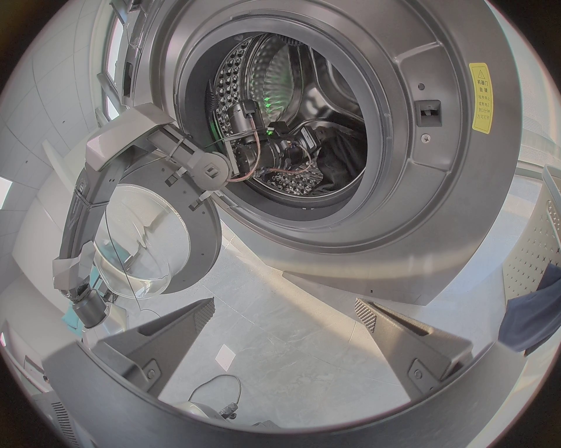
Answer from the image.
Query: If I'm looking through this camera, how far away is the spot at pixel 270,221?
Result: The spot at pixel 270,221 sits about 12.5 in away.
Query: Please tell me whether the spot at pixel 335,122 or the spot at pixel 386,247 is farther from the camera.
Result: That's the spot at pixel 335,122.
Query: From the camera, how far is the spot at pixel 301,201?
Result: Somewhere near 12.5 in.
